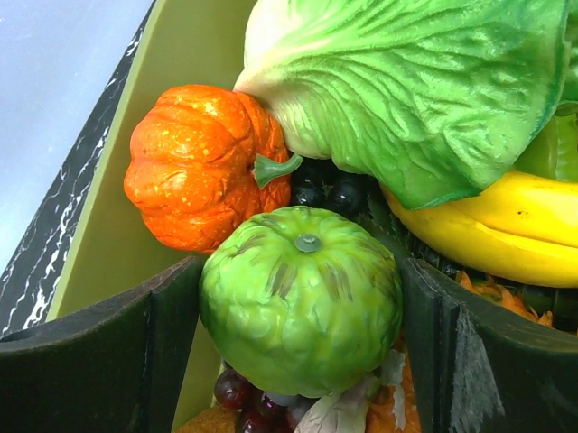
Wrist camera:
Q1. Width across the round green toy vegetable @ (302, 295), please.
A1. Roughly 6.4 centimeters.

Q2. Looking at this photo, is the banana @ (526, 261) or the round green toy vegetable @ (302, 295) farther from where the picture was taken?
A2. The banana.

